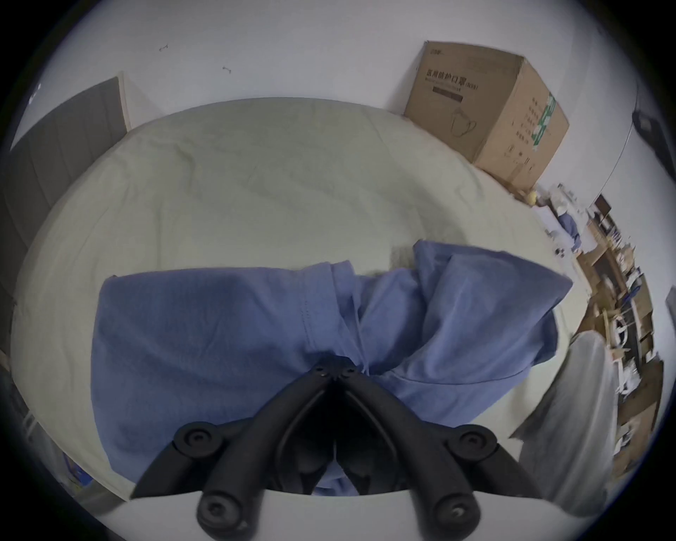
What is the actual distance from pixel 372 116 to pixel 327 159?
51.5 centimetres

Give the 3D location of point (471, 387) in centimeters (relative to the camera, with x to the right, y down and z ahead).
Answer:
(9.5, 8.3, 10.7)

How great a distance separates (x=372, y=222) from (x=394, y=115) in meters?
0.90

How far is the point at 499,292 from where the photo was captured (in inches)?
5.01

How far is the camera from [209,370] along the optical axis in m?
0.10

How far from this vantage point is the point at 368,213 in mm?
223

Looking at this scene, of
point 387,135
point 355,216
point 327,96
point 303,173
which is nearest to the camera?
point 355,216

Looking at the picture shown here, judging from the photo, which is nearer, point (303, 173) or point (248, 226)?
point (248, 226)

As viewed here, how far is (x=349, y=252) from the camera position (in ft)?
0.60

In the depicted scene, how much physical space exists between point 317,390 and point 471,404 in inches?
4.66

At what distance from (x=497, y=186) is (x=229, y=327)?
2.486 ft

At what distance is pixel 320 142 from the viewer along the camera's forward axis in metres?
0.32

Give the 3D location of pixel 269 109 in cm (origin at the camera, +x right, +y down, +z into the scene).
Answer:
(-22.1, -51.9, 47.7)

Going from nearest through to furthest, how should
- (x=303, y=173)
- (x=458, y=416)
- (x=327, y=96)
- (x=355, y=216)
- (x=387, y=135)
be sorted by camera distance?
(x=458, y=416), (x=355, y=216), (x=303, y=173), (x=387, y=135), (x=327, y=96)

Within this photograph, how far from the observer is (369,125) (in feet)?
1.56

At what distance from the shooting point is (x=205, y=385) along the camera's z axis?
9.6 cm

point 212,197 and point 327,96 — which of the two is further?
point 327,96

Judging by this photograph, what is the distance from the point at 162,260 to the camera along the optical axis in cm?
13.7

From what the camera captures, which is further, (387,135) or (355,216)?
(387,135)

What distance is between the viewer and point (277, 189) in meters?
0.22

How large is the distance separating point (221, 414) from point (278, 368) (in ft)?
0.16

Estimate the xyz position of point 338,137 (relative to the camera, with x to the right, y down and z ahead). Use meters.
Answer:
(0.000, -0.279, 0.359)

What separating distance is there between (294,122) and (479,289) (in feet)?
1.68
